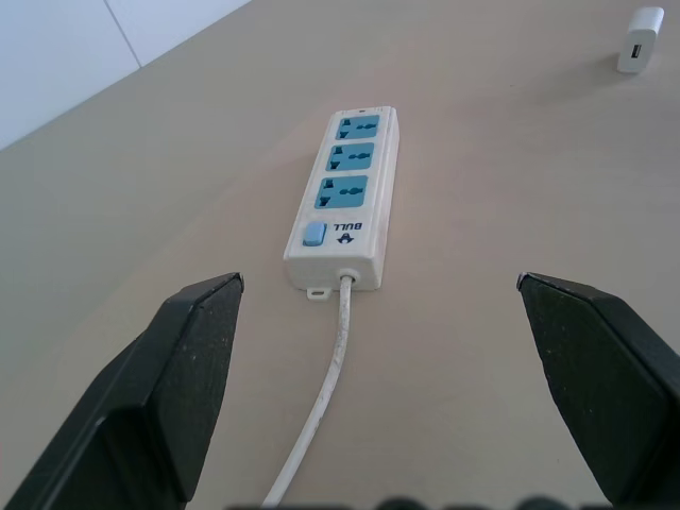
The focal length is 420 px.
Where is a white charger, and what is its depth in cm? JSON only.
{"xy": [645, 23], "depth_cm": 33.7}
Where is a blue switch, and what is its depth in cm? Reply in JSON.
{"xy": [315, 231], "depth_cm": 25.1}
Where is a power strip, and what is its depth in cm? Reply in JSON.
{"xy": [338, 236], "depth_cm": 24.8}
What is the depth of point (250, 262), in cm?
29.6
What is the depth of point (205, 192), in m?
0.367
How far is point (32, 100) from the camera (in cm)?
50.8
